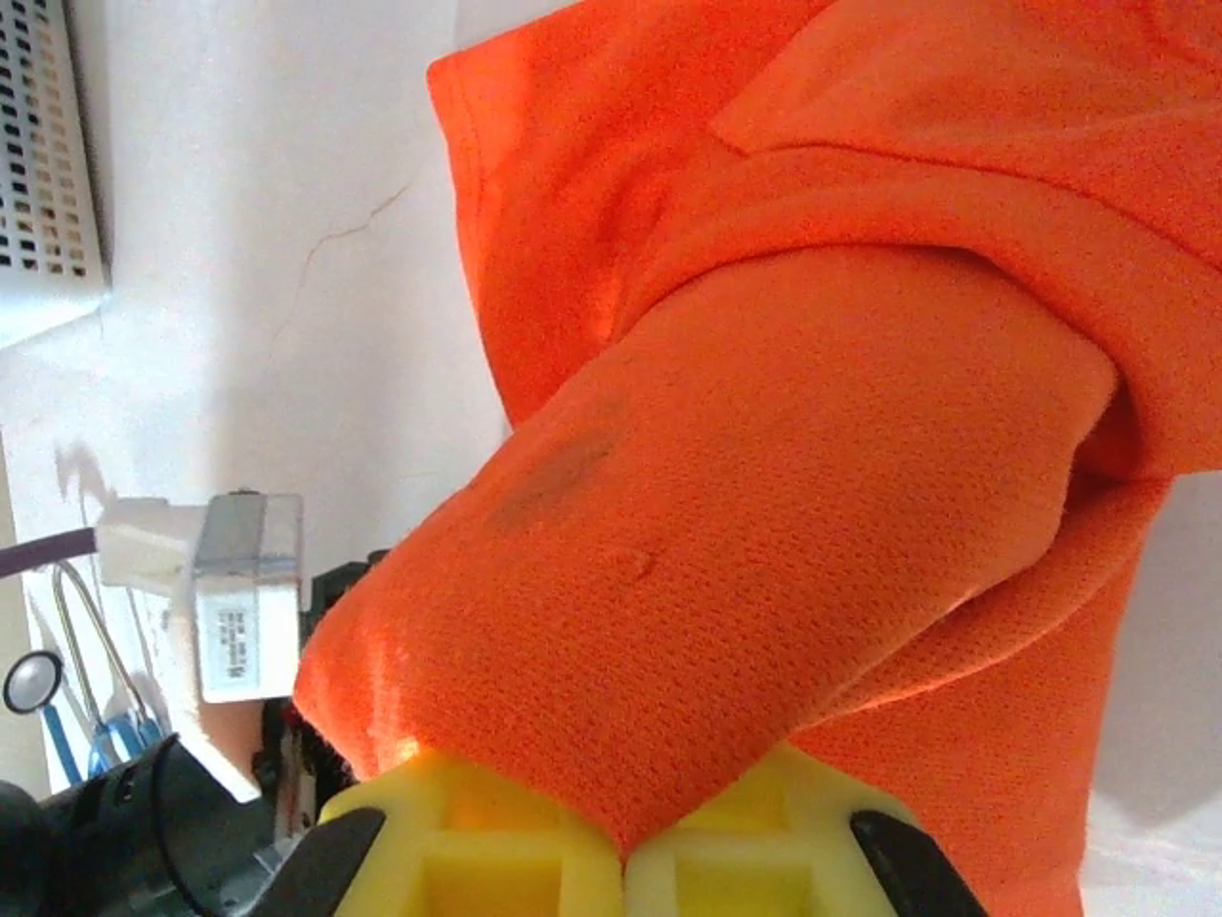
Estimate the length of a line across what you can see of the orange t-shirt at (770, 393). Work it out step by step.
Physical span ≈ 21.2 cm
Endpoints: (481, 330), (1167, 481)
Apparent span = √((1167 - 481)² + (481 - 330)²) = 702 px
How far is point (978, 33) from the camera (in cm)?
17.1
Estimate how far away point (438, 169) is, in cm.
30.7
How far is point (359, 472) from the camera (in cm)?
35.1
